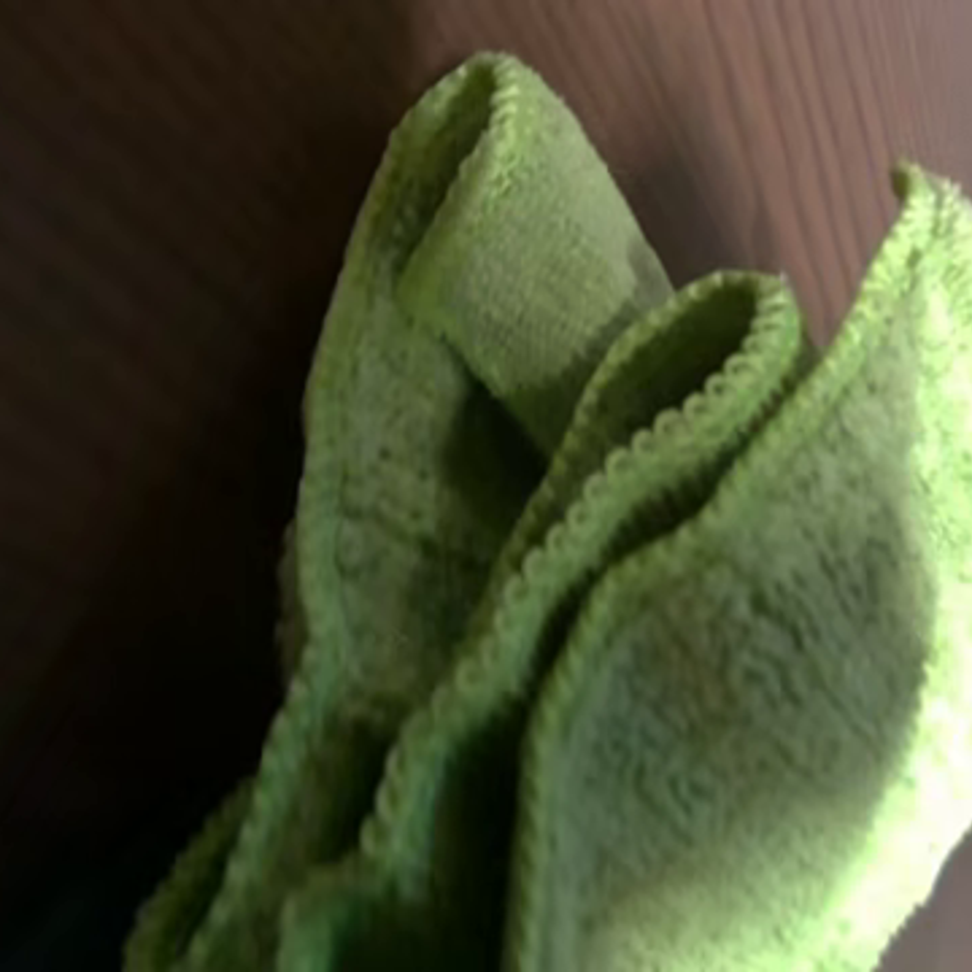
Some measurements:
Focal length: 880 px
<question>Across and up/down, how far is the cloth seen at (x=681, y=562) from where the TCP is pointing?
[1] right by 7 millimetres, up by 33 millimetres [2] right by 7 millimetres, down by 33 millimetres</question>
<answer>[1]</answer>
